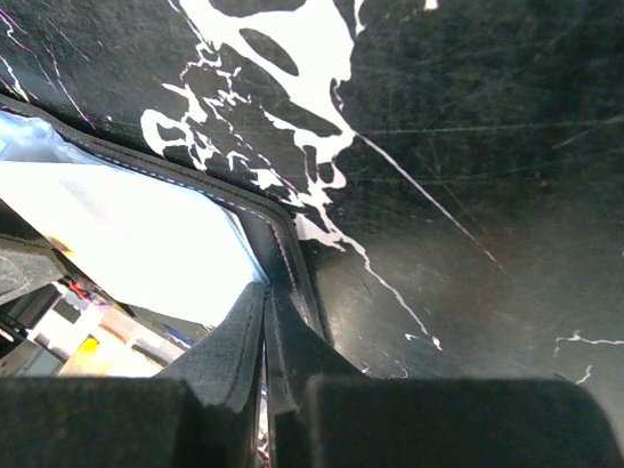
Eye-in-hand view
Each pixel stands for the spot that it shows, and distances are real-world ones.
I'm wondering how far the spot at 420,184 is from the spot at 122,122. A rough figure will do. 3 in
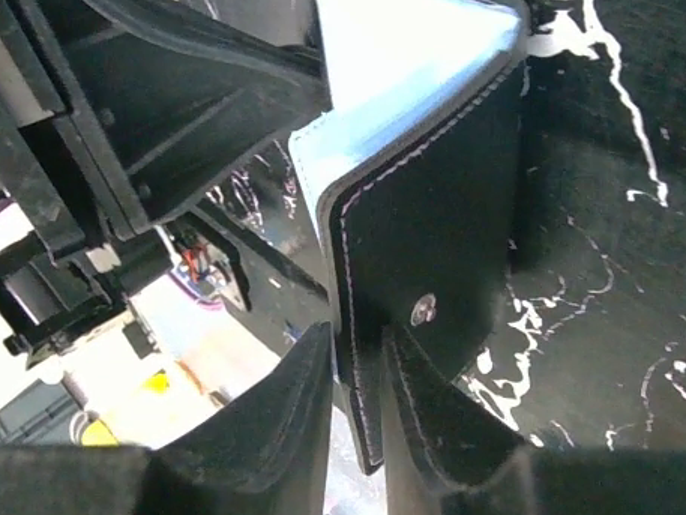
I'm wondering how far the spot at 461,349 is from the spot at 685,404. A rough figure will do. 3 in
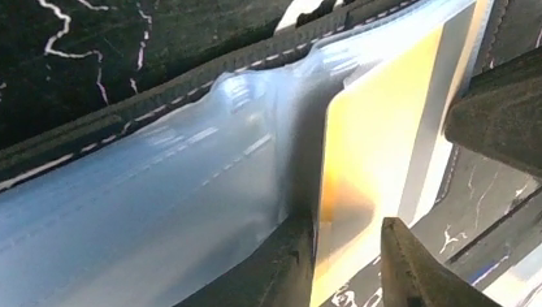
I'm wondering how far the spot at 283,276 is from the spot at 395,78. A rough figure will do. 2 in
